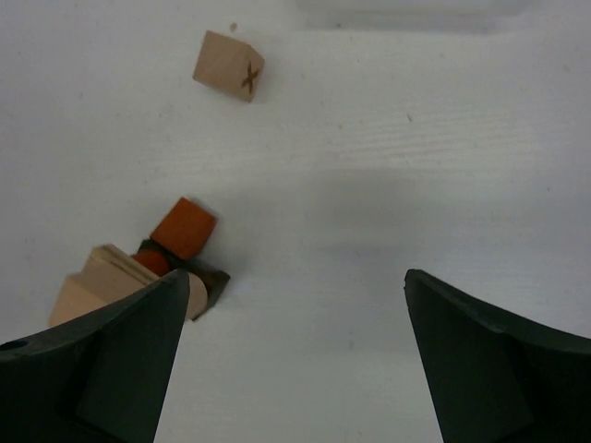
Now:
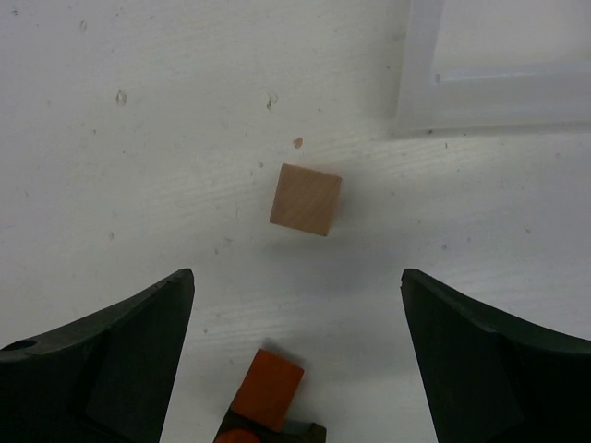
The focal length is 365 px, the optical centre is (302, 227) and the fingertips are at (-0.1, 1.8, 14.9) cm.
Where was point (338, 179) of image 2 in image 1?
[249, 47]
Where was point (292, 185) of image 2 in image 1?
[212, 48]
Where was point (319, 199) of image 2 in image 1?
[232, 61]
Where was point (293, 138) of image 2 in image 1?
[229, 23]
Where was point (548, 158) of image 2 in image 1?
[433, 57]
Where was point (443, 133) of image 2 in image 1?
[349, 27]
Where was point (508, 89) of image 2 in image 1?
out of view
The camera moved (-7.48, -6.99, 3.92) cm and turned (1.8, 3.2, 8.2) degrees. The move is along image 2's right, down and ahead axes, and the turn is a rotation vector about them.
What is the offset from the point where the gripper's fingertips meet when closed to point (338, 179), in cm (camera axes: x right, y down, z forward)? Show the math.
Same point in image 1: (249, 47)
Lens distortion: small
Corrected for the turn = (249, 47) rotated by (-1.8, -3.2, -8.2) degrees = (205, 70)
Disparity in x = 205 - 338 = -133 px
Pixels from centre = 205 - 302 = -97 px
Depth = (focal length * move right - pixels from centre * move ahead) / disparity = (365 * (-7.48) - (-97) * 3.92) / (-133) = (-2730.2 - (-380.24)) / (-133) = -2349.96 / (-133) = 17.7 cm
Right of the camera = (x - centre x) * depth / focal length = (338 - 302) * 17.7 / 365 = 1.7 cm
Down from the camera = (y - centre y) * depth / focal length = (179 - 227) * 17.7 / 365 = -2.3 cm
Offset = (right, down, depth) - fingertips = (1.7, -2.3, 17.7) - (-0.1, 1.8, 14.9) = (1.8, -4.1, 2.8) cm
Between the fingers? no
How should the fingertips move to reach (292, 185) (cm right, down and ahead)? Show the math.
Same point in image 1: (212, 48)
Lens distortion: small
Corrected for the turn = (212, 48) rotated by (-1.8, -3.2, -8.2) degrees = (168, 75)
Disparity in x = 168 - 292 = -124 px
Pixels from centre = 168 - 302 = -134 px
Depth = (focal length * move right - pixels from centre * move ahead) / disparity = (365 * (-7.48) - (-134) * 3.92) / (-124) = (-2730.2 - (-525.28)) / (-124) = -2204.92 / (-124) = 17.8 cm
Right of the camera = (x - centre x) * depth / focal length = (292 - 302) * 17.8 / 365 = -0.5 cm
Down from the camera = (y - centre y) * depth / focal length = (185 - 227) * 17.8 / 365 = -2.0 cm
Offset = (right, down, depth) - fingertips = (-0.5, -2.0, 17.8) - (-0.1, 1.8, 14.9) = (-0.4, -3.8, 2.9) cm
Between the fingers? no
